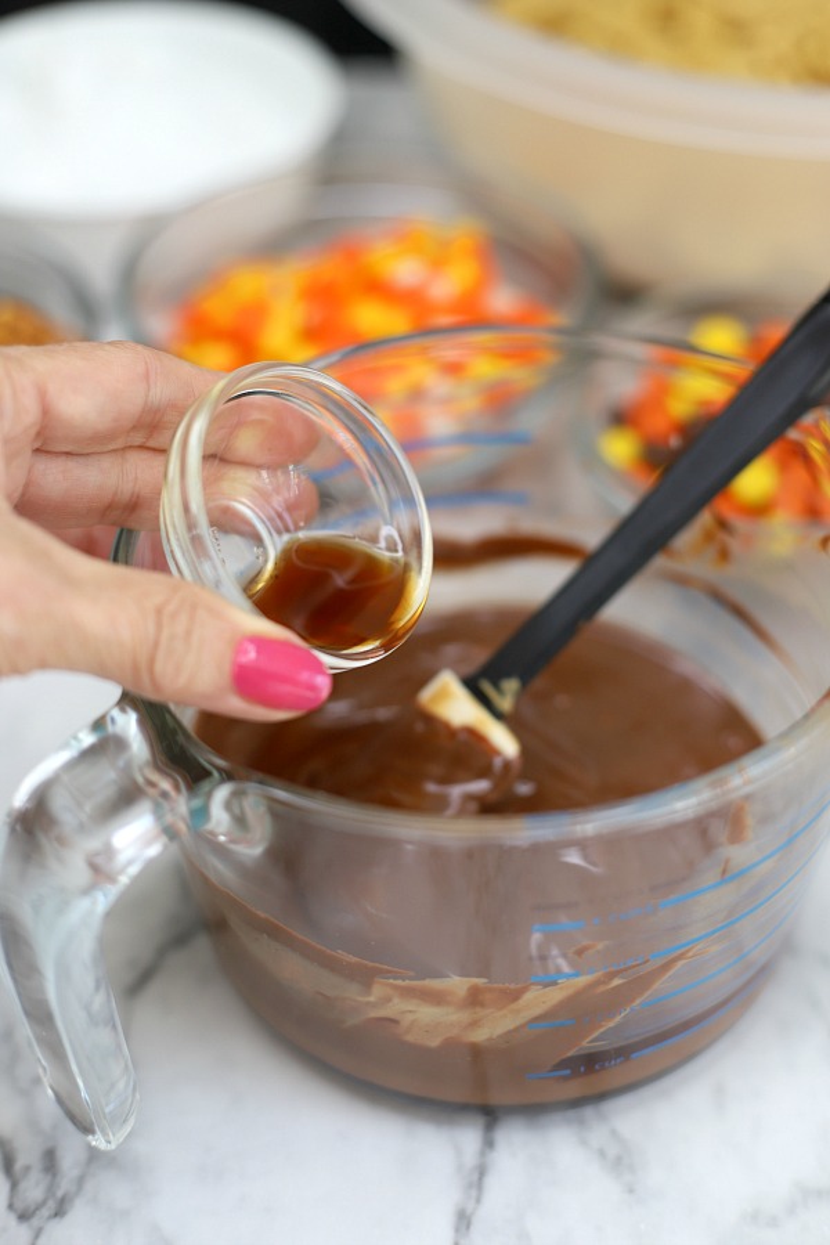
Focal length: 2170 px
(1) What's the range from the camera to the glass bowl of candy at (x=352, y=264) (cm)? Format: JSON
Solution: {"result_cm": 72.1}
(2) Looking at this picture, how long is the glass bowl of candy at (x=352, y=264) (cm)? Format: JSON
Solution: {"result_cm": 15.5}
